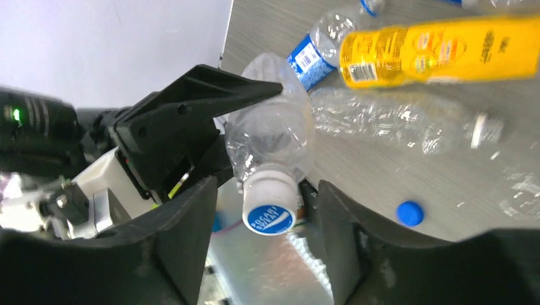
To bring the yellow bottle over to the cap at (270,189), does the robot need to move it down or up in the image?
down
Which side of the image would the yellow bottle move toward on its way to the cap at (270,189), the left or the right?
left
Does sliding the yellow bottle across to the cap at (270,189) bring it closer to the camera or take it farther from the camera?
closer
